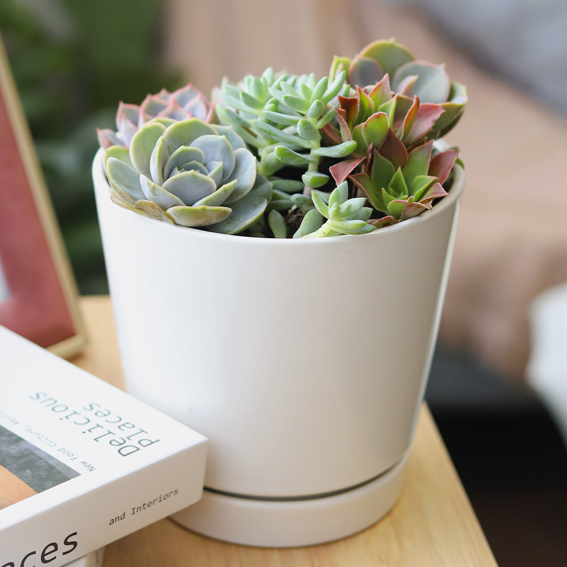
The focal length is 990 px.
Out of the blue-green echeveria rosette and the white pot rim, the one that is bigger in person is the white pot rim.
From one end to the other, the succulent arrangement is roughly fifteen centimetres.
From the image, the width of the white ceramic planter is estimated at eighteen centimetres.
